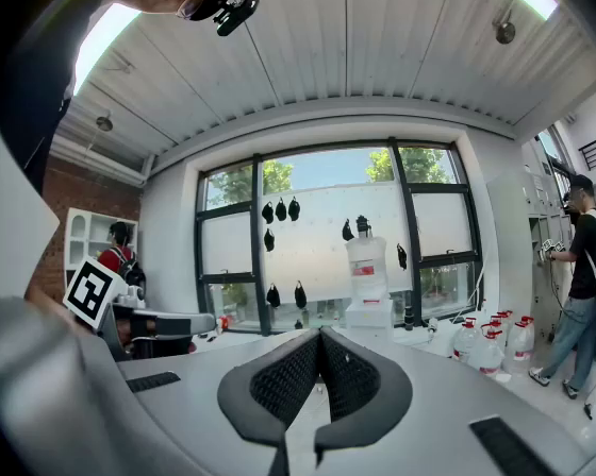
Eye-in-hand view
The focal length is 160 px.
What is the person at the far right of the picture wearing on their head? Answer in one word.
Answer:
Cap
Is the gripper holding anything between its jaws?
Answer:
No, the black jaws are closed together with nothing visible between them.
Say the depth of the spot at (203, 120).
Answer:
160 centimeters
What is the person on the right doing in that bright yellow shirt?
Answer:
The person on the right is wearing a black shirt, not a yellow one, and is standing holding something in front of them.
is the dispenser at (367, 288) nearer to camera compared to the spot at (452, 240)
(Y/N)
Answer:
Y
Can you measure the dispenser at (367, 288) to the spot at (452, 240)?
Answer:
135 centimeters
